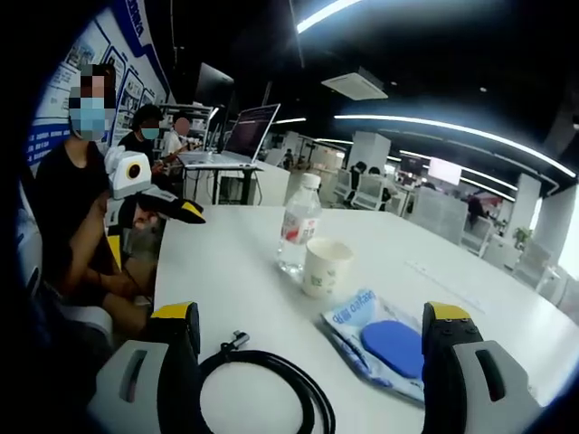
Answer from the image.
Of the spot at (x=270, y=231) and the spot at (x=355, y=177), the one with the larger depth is the spot at (x=355, y=177).
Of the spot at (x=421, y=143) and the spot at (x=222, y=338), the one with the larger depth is the spot at (x=421, y=143).
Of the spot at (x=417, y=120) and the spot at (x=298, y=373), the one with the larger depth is the spot at (x=417, y=120).
